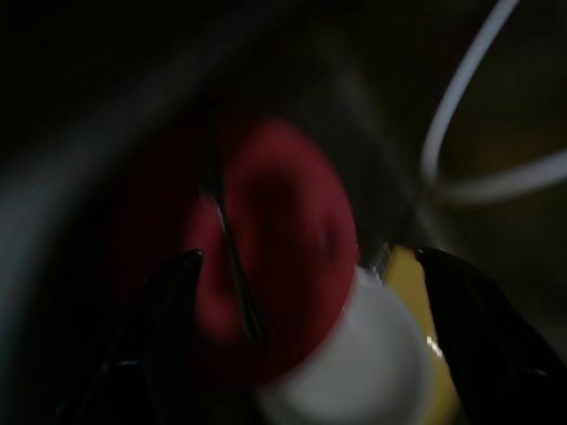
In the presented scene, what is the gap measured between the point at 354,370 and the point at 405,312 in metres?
0.074

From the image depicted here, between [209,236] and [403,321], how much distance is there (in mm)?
220

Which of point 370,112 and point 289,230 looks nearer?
point 289,230

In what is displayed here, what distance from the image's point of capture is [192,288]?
0.333 feet

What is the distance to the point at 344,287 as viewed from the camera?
0.893 ft

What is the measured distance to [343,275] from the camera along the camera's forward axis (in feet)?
0.899

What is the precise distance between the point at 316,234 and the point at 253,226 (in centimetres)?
5.0

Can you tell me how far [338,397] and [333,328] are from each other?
0.085m

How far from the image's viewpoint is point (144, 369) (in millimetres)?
67

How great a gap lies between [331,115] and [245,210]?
0.168 meters

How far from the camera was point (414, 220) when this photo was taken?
42.0cm

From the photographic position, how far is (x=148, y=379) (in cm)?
6.7

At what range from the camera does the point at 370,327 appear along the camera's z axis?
324 millimetres

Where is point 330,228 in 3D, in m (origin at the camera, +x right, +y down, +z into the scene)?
(0.038, 0.016, 0.276)

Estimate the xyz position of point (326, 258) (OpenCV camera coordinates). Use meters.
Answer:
(0.034, 0.038, 0.270)

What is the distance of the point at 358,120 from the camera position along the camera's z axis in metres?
0.382

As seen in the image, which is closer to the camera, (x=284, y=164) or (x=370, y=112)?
(x=284, y=164)

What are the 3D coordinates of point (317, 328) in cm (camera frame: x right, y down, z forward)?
(2.5, 8.4, 25.0)

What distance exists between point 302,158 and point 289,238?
6.1cm

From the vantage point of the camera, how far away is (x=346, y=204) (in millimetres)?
294
